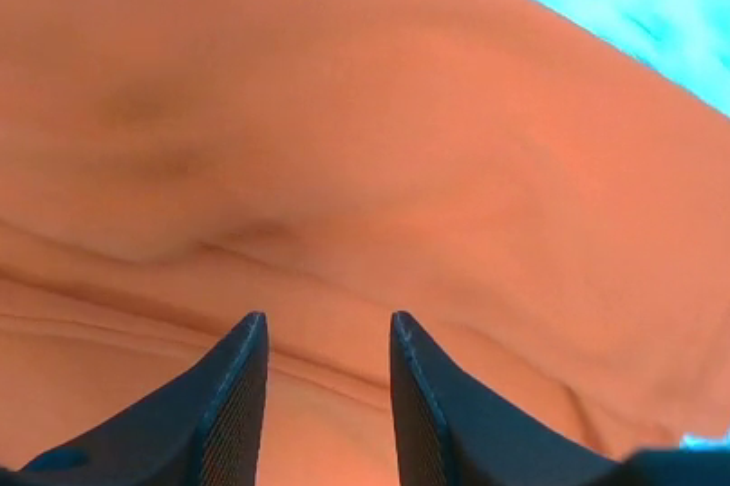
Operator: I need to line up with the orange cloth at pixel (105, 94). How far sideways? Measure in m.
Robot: left 0.055
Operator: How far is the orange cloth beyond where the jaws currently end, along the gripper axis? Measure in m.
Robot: 0.057
